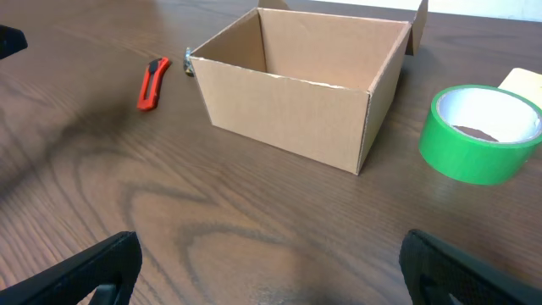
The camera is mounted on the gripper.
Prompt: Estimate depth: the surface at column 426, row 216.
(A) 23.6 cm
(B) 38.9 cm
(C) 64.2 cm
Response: A

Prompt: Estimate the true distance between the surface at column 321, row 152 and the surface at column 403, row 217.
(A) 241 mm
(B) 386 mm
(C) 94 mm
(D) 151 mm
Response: C

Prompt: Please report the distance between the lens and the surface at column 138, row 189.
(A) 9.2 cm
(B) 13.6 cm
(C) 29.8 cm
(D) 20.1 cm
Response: C

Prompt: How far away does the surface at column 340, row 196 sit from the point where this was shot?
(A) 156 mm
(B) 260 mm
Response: B

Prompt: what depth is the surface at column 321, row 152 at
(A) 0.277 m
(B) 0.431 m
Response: A

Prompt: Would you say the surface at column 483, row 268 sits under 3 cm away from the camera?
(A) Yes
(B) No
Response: B

